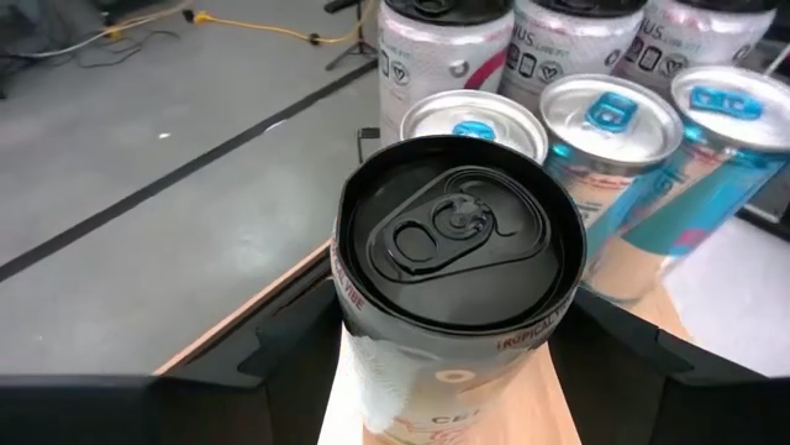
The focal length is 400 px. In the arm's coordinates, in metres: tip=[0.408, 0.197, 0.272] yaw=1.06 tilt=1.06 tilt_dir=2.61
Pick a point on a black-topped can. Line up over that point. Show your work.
Black-topped can: at (457, 249)
Spot straight below the gripper: (435, 295)
Gap right in the image ≈ 0.002 m
Gap up in the image ≈ -0.003 m
Image right, in the arm's axes = (cos(yaw), sin(yaw)) = (cos(1.06), sin(1.06)) = (0.489, 0.872)
Image up, in the arm's axes = (-sin(yaw), cos(yaw)) = (-0.872, 0.489)
Move = gap right × image right + gap up × image up = 0.002 × (0.489, 0.872) + (-0.003) × (-0.872, 0.489) = (0.004, 0.000) m
Goal = tip + move = (0.408, 0.197) + (0.004, 0.000) = (0.412, 0.197) m
Distance to move = √(0.004² + 0.000²) = 0.004 m
Lined up before the move (within 0.02 m)? 0.004 < 0.02, so yes
